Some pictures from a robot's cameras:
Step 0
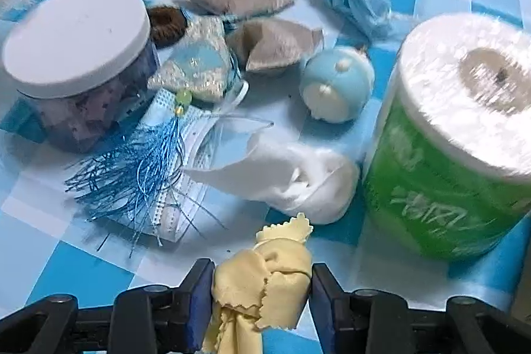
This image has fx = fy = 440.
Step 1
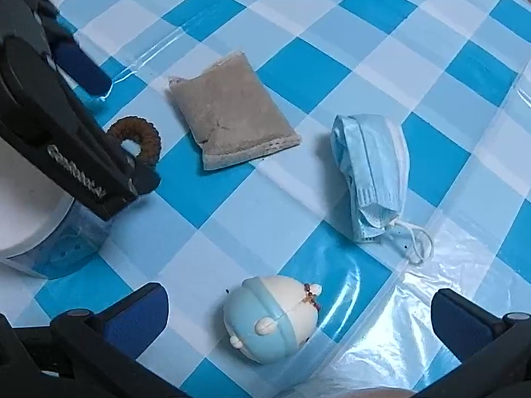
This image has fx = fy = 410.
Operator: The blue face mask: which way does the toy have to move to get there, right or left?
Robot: Right
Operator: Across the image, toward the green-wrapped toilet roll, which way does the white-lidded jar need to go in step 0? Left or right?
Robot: Right
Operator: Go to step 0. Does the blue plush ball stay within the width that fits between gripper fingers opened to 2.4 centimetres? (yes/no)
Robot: No
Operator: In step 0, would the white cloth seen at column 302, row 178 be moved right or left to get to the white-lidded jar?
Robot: Left
